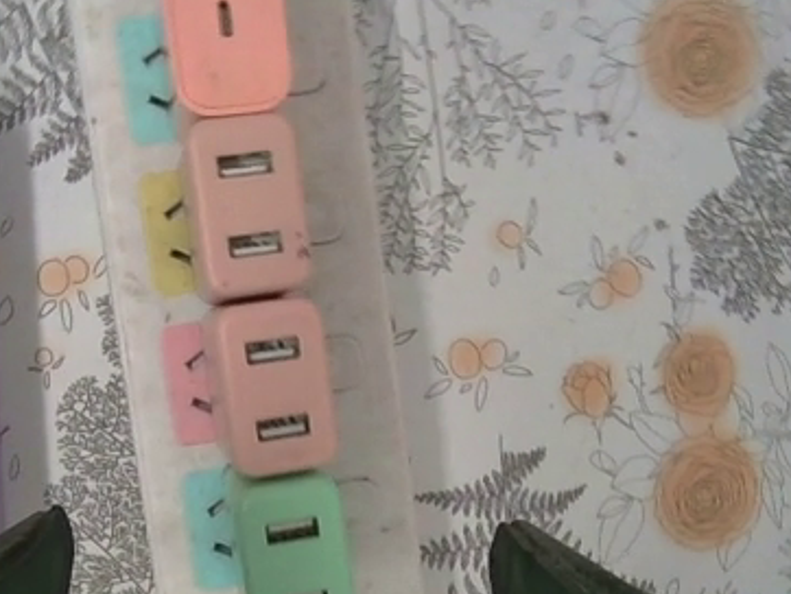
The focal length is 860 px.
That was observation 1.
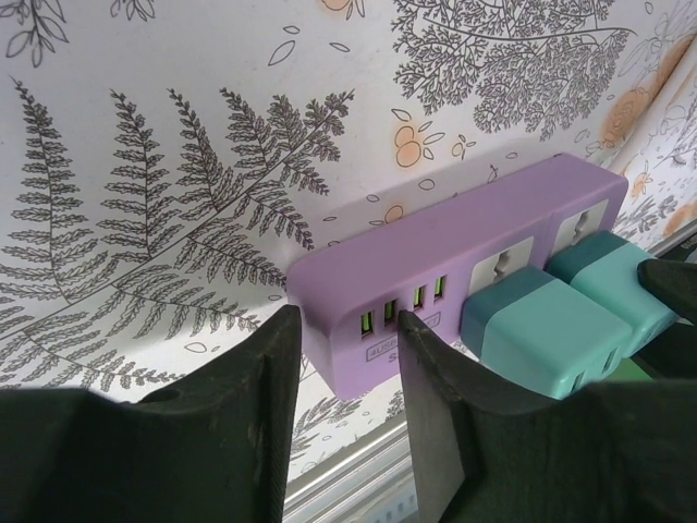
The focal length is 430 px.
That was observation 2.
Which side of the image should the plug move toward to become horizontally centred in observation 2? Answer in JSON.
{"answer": "left"}
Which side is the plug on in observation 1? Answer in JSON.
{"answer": "left"}
